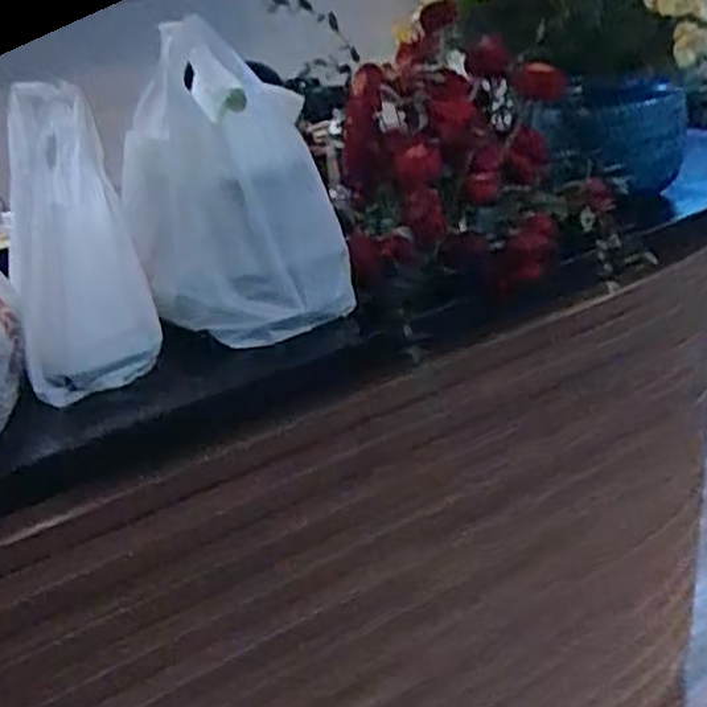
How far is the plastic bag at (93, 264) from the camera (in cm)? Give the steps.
Endpoints: (42, 81), (100, 393)
True size ≈ 35.6 cm
Apparent size = √((100 − 42)² + (393 − 81)²) = 317 px
Focal length ≈ 820 px
Depth = focal length × true size / apparent size = 820 × 35.6 / 317 = 92.1 cm
